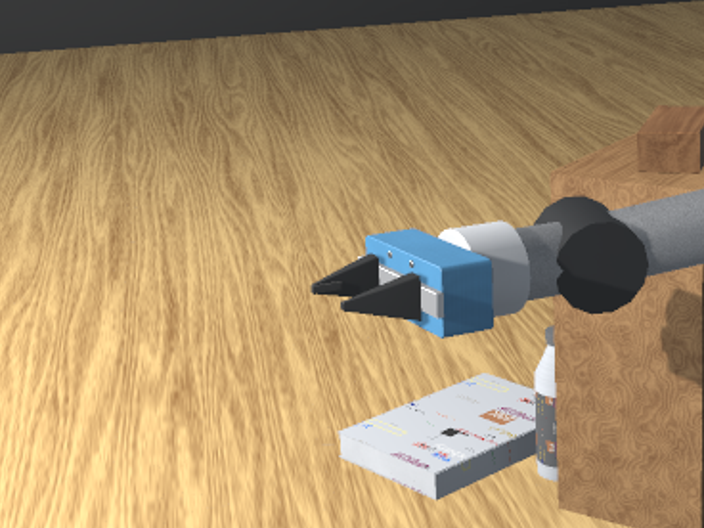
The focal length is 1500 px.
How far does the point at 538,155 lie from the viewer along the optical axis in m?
2.859

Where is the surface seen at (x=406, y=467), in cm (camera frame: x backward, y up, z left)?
(-153.6, -20.8, -5.6)

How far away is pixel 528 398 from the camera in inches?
65.52

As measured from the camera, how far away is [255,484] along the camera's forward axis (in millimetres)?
1569

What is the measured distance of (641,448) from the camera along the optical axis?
1.395 m

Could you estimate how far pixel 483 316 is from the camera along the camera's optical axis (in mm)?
1048

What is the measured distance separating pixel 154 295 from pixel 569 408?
909 mm

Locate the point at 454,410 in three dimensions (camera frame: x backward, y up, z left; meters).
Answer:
(-1.647, -0.161, -0.112)

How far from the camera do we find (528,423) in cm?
160.0

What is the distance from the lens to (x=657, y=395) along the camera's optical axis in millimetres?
1368

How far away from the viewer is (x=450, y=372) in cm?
183.3

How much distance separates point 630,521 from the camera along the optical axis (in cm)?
142.6

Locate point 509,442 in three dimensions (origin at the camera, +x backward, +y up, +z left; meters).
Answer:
(-1.564, -0.186, -0.165)
